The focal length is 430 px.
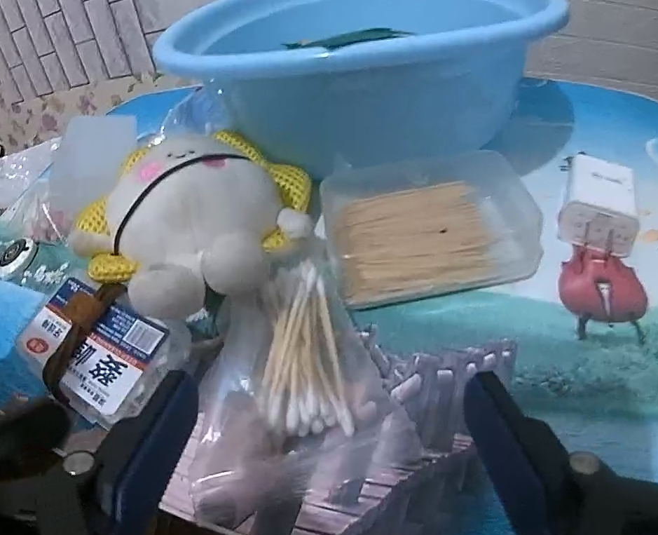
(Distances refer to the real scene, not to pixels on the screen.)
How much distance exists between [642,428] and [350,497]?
111 millimetres

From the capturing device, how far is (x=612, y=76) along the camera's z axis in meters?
0.606

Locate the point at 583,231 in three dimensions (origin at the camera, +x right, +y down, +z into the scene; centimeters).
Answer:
(11.9, -1.7, 17.7)

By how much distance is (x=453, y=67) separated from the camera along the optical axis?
0.164 metres

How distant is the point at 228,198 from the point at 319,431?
0.322ft

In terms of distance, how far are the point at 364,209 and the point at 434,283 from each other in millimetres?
52

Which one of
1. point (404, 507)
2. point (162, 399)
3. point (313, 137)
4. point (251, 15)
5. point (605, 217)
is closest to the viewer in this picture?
point (162, 399)

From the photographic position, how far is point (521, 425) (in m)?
0.082

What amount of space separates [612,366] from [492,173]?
0.432ft

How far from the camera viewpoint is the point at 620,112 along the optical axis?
262 mm

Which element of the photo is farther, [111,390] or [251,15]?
[251,15]

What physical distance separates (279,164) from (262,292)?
0.086 metres

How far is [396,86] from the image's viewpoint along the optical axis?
168mm

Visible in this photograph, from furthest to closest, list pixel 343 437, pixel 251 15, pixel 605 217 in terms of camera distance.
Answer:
1. pixel 251 15
2. pixel 605 217
3. pixel 343 437

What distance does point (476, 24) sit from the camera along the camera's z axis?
0.273 m

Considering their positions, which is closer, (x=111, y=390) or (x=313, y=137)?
(x=111, y=390)

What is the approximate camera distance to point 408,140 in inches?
7.87

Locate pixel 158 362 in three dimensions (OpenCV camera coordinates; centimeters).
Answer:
(-6.5, 3.6, 15.1)

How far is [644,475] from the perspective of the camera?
0.356 ft

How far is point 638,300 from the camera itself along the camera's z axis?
15.7cm

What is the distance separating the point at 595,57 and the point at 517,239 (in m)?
0.657

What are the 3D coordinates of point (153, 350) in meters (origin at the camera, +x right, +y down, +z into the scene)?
(-0.067, 0.032, 0.152)
